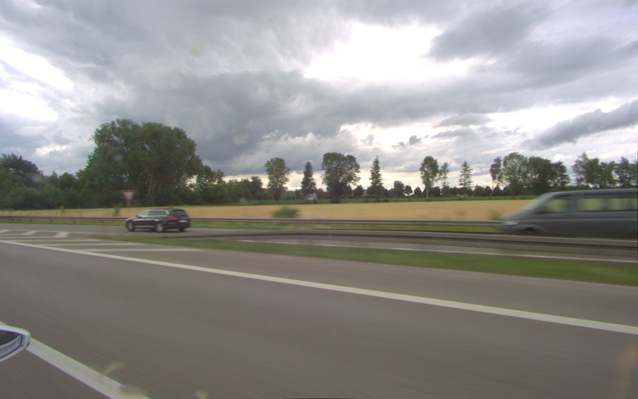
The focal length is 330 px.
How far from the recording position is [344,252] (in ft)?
33.0

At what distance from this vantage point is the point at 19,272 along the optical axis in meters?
7.67

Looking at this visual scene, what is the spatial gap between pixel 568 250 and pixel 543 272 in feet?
2.38

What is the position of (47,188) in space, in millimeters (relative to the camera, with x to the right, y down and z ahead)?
(-63953, -3854, 76629)

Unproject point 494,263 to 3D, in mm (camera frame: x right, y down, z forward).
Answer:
(4153, 1324, 7746)

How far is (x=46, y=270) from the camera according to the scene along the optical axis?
7.95 metres

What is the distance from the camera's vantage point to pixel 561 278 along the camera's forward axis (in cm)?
664

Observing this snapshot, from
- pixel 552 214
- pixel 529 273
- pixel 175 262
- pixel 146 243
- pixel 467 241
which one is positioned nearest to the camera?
pixel 529 273

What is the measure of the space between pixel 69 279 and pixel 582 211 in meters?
14.4

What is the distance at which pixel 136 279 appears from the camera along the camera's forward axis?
6.81m

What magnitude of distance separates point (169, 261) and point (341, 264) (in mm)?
4784

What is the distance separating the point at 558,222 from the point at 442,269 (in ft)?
19.1

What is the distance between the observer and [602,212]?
33.4 ft

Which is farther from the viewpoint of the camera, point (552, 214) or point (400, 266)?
point (552, 214)

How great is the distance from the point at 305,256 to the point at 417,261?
326 cm

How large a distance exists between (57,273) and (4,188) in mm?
93259

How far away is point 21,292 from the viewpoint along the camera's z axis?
583 centimetres

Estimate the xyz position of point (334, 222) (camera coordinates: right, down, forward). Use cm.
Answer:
(94, 107, 2094)

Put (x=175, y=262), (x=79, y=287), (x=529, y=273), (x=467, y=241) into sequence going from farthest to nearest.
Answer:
(x=175, y=262), (x=467, y=241), (x=529, y=273), (x=79, y=287)

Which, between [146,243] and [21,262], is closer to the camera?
[21,262]

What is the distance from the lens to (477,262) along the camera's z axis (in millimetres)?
7968

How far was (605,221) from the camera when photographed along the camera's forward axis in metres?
10.1

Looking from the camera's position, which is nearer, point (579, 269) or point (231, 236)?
point (579, 269)
